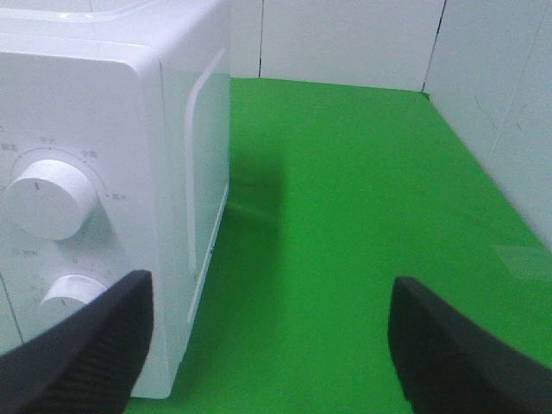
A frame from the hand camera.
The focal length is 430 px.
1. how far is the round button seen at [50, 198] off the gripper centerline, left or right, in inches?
Approximately 4.2 in to the left.
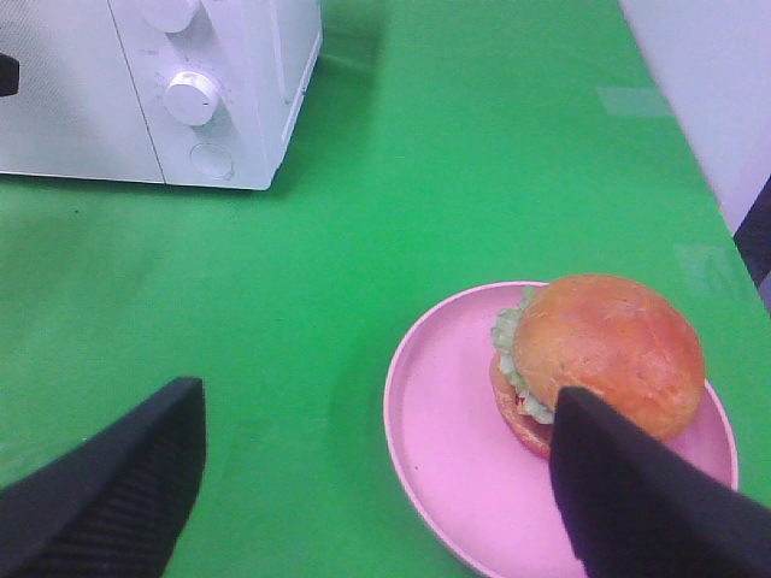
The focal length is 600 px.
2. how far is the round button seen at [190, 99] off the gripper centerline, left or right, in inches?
Approximately 5.5 in to the left.
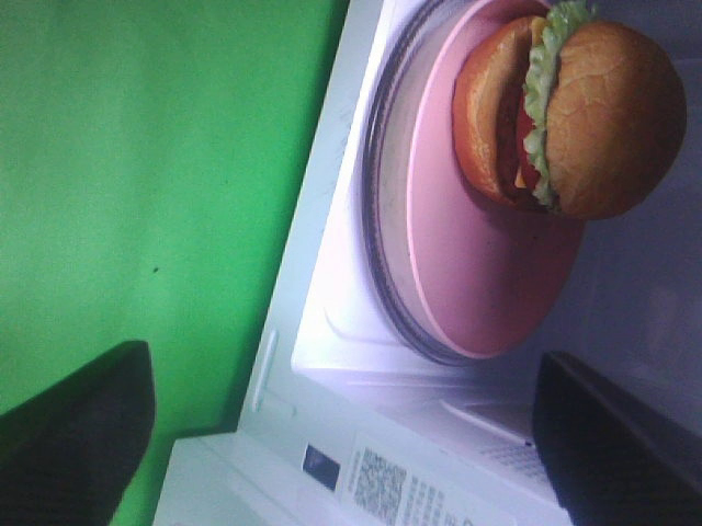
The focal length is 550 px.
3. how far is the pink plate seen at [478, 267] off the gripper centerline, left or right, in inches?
Approximately 3.1 in to the right.
